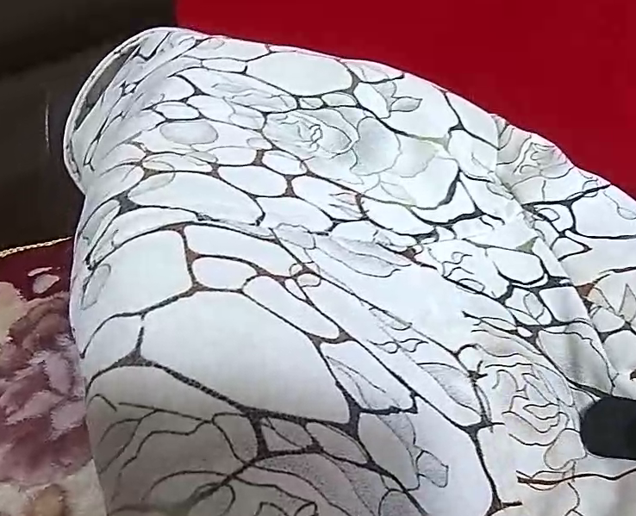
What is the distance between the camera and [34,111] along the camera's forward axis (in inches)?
16.07

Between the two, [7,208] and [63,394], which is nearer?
[63,394]

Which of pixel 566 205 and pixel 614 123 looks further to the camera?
pixel 614 123

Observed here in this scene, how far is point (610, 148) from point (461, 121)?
0.30m

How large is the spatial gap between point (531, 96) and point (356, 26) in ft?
0.52

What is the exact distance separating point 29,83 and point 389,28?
31.4 centimetres

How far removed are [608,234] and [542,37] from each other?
326mm

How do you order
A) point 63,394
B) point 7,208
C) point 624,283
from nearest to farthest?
1. point 624,283
2. point 63,394
3. point 7,208

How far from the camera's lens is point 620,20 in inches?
16.69

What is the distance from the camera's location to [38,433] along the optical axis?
236 mm

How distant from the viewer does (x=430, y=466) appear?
0.10m

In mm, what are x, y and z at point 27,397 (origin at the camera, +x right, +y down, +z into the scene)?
(-163, 68, 258)

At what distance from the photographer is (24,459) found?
223 mm

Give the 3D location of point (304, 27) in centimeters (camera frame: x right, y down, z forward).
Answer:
(-1.2, -19.4, 41.2)

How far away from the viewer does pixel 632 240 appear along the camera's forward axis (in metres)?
0.18

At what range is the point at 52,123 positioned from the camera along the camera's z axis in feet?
1.33

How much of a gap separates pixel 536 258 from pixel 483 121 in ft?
0.22

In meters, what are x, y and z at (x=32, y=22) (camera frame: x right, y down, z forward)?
(-0.268, -0.248, 0.429)

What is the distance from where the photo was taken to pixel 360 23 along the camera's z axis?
417 mm

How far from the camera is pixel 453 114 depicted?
213 millimetres

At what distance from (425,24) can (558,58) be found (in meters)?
0.12

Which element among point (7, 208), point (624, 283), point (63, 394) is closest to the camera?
point (624, 283)
